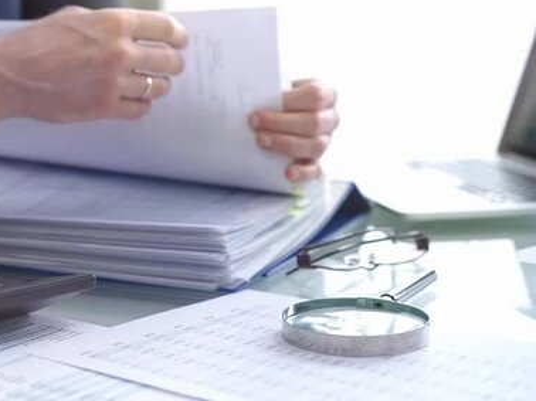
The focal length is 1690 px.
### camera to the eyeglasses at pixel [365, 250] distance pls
Its depth is about 113.2 cm.

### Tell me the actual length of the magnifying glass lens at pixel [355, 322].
It's about 7.5 cm long.

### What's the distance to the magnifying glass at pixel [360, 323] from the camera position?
Its depth is about 91.5 cm.

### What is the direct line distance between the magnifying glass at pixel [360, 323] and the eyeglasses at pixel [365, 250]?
Roughly 22.3 cm in a straight line.

